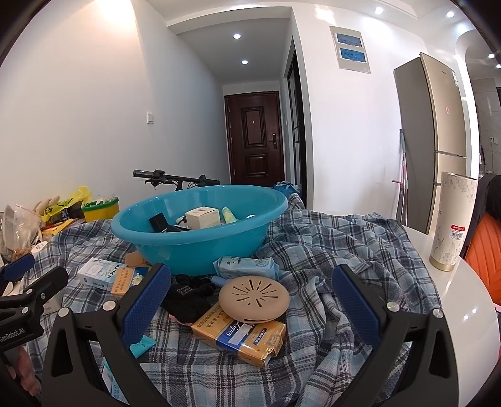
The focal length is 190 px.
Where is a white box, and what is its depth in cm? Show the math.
Position in the image: (204, 216)
Edge pixels: (186, 220), (219, 214)
Apparent size = √((219 − 186)² + (220 − 214)²) = 34 px
Real size ≈ 7.9 cm
Distance from the camera = focal length × real size ÷ apparent size = 190 × 7.9 ÷ 34 = 44.1 cm
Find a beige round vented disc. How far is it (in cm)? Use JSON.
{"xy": [249, 298], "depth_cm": 19.8}
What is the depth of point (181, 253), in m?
0.24
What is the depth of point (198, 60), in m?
2.12
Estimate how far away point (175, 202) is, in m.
0.49
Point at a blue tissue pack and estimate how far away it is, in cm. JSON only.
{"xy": [228, 267], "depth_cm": 24.8}
